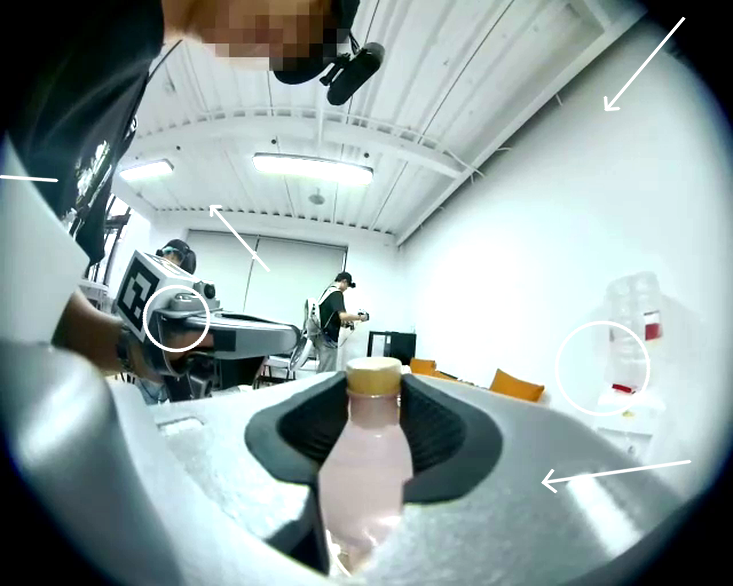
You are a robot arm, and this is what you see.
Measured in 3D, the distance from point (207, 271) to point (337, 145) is 3.55 m.
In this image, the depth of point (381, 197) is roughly 2.54 m.
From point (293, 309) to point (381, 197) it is 2.61 m.
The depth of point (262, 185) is 2.28 m.
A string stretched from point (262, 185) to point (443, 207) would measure 2.83 m.
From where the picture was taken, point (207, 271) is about 2.91 m away.
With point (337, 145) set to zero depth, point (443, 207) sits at 0.65 m.
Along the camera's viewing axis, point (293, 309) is 3.26 m out.
